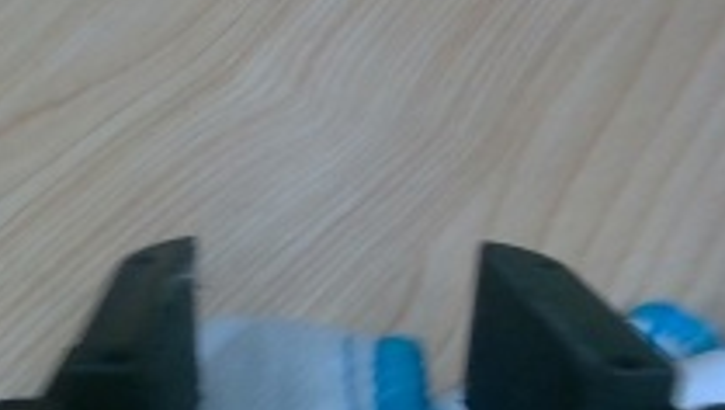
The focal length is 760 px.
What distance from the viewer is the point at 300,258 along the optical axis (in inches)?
6.04

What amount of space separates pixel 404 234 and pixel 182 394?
0.077 meters

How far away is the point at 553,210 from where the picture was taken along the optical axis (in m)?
0.163

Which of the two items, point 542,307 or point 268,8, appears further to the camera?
point 268,8

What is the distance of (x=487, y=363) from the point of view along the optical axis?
0.096 metres

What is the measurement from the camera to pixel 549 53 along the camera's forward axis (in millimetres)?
185

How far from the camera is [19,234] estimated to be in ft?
0.500

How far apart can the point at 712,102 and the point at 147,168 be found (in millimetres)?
126

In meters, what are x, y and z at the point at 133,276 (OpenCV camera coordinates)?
(-0.029, 0.009, 0.093)

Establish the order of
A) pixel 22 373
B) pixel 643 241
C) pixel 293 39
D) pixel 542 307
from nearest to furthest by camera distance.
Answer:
pixel 542 307 → pixel 22 373 → pixel 643 241 → pixel 293 39

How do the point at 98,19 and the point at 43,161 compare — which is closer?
the point at 43,161

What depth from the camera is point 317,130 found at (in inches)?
6.70

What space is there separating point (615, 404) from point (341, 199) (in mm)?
94

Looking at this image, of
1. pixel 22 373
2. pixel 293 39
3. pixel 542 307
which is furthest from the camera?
pixel 293 39

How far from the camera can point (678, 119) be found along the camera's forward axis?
17.7 centimetres

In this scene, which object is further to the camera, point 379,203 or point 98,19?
point 98,19

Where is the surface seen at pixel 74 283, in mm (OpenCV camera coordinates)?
(-59, 16, 147)

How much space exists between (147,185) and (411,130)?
0.194 ft

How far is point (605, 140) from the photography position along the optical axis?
6.79 inches

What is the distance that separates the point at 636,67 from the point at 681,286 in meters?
0.055

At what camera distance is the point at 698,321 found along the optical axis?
14.4 centimetres

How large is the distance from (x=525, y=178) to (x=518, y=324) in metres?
0.081

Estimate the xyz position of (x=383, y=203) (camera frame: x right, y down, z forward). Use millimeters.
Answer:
(4, 0, 161)
